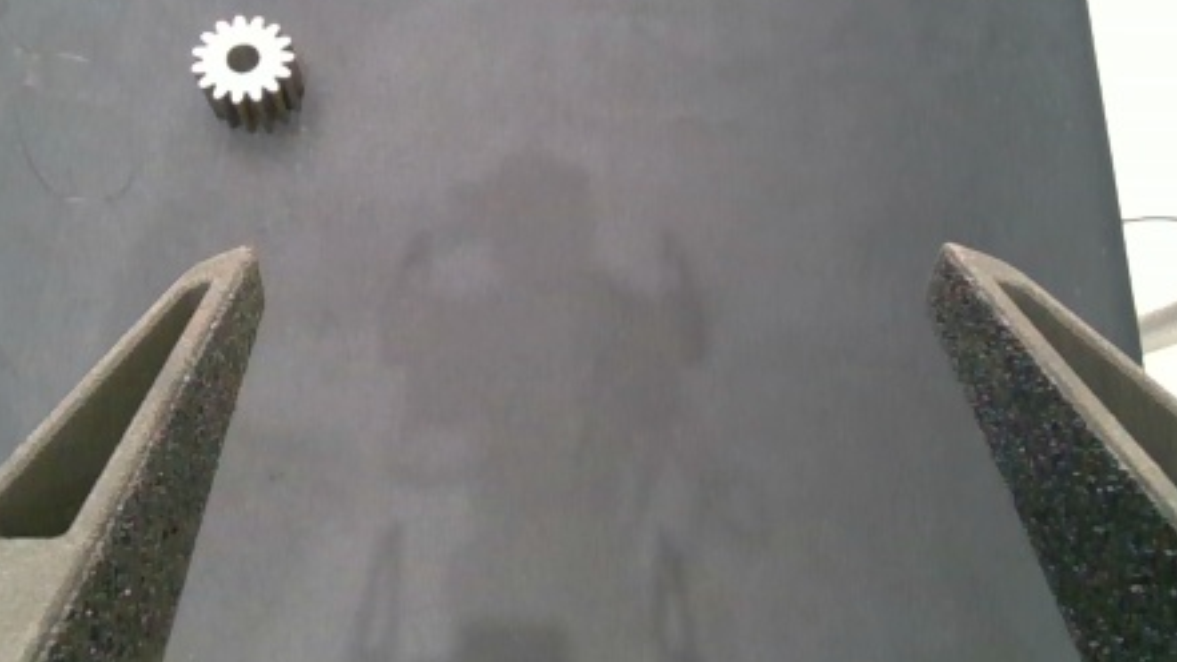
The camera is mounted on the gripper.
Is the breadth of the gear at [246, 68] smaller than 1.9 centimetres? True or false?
False.
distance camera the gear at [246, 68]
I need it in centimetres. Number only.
37.4
